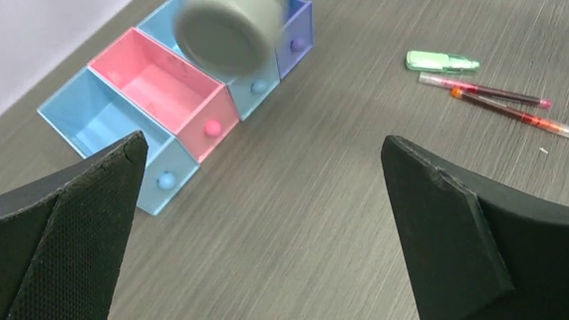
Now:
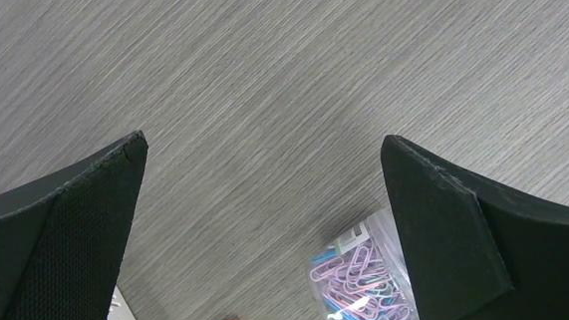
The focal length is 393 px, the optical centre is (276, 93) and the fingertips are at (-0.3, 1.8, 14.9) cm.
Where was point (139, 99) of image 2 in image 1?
out of view
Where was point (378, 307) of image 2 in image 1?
out of view
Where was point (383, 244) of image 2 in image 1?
out of view
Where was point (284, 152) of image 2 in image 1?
out of view
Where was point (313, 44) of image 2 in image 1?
[208, 274]
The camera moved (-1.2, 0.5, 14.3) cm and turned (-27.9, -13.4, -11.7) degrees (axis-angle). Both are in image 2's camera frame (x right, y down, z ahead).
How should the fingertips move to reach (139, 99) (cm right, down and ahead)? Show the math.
In image 1: out of view, so can't triangulate
Depth by eye ≈ 31.1 cm
Right of the camera ≈ -11.0 cm
Down from the camera ≈ 0.4 cm
Offset = (right, down, depth) − fingertips = (-11.0, 0.4, 31.1) − (-0.3, 1.8, 14.9) = (-10.7, -1.4, 16.2) cm
Between the fingers? no
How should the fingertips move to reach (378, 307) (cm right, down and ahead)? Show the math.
In image 1: out of view, so can't triangulate
Depth by eye ≈ 19.9 cm
Right of the camera ≈ 5.2 cm
Down from the camera ≈ 11.0 cm
Offset = (right, down, depth) − fingertips = (5.2, 11.0, 19.9) − (-0.3, 1.8, 14.9) = (5.5, 9.2, 5.0) cm
Between the fingers? no
